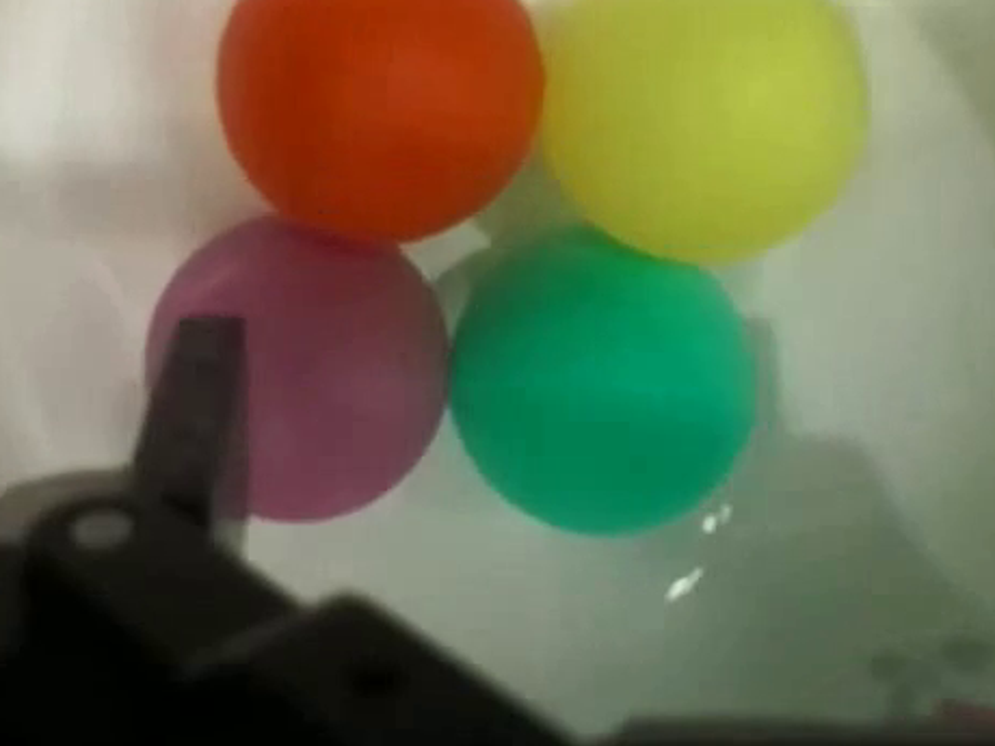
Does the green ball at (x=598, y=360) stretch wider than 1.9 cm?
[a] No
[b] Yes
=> b
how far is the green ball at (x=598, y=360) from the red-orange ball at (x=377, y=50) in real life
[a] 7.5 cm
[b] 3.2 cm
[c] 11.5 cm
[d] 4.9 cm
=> d
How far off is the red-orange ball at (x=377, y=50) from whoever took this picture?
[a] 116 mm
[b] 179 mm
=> b
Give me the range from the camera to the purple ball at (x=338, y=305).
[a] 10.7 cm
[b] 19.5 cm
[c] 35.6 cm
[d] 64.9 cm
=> b
